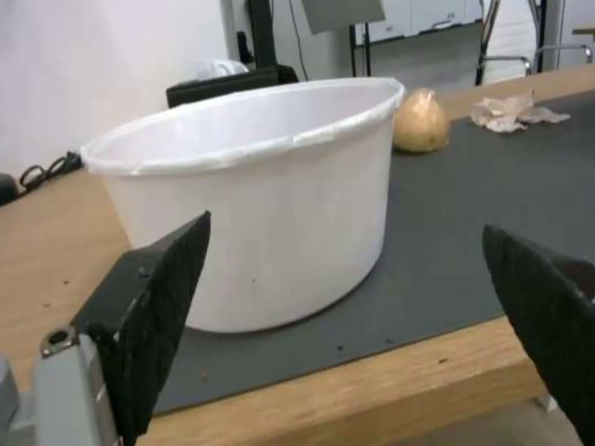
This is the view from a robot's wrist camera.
the point at (199, 305) observed depth: 21.4 cm
distance camera to the point at (49, 246): 41.1 cm
dist the point at (386, 359) to the point at (199, 305): 11.1 cm
the point at (49, 246) / the point at (313, 189) distance: 36.7 cm
point-to-point distance the point at (49, 429)–the point at (229, 175): 12.0 cm
camera depth of the point at (229, 175): 17.2 cm
